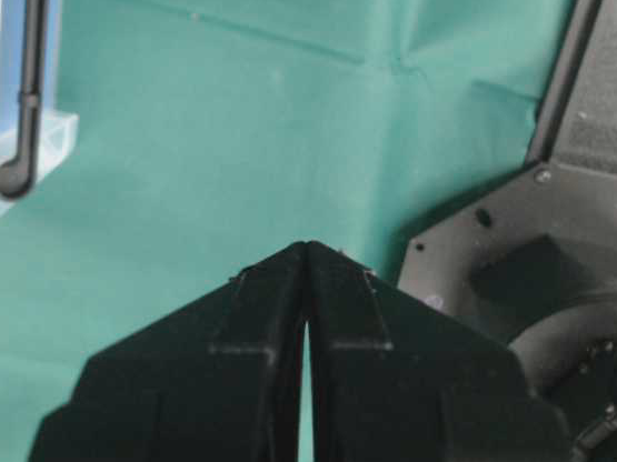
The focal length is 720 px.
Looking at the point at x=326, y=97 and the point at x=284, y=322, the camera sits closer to the point at x=284, y=322.
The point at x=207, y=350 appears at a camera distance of 0.092 m.
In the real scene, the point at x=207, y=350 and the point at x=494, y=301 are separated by 0.353 m, point to point.
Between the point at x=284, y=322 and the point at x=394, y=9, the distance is 0.298 m.
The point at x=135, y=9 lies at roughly 0.383 m from the camera.
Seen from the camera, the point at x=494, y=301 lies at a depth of 0.423 m.
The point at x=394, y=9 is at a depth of 0.376 m.
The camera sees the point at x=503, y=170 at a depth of 0.406 m.
